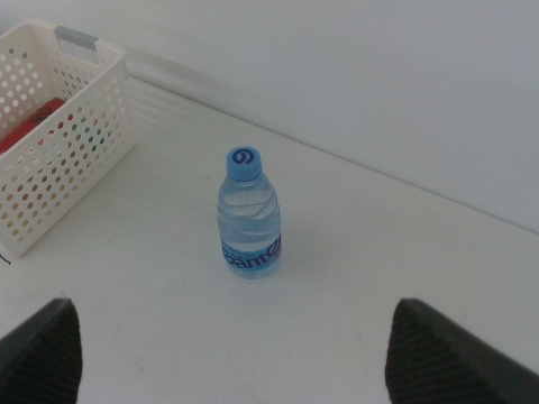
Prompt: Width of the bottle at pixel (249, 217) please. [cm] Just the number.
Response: 5.9

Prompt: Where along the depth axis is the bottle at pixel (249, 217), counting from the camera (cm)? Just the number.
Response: 47.2

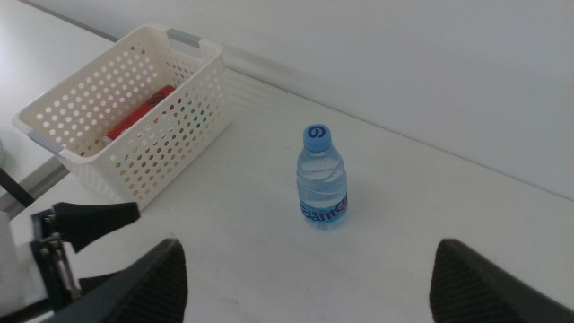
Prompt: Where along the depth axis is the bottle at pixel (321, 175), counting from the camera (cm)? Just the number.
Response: 47.1

